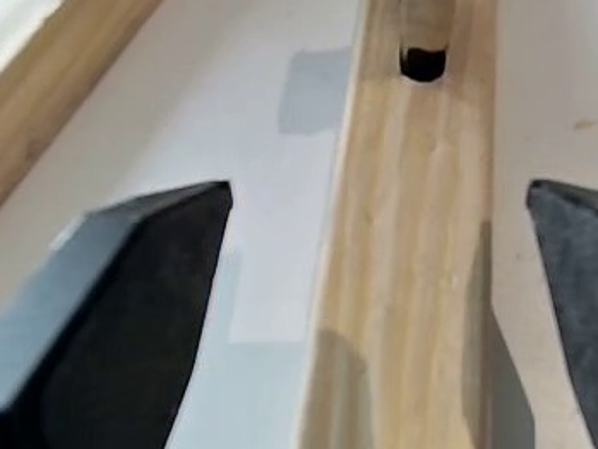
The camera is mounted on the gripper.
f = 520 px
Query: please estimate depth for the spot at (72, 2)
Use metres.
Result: Approximately 0.151m.
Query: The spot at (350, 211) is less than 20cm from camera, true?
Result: Yes.
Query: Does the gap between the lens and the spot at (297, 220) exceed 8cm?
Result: Yes.
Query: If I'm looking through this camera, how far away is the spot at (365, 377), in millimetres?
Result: Approximately 97mm.
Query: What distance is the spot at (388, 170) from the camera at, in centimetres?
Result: Approximately 11.1cm.
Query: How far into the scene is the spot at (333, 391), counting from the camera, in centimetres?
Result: Approximately 9.8cm.
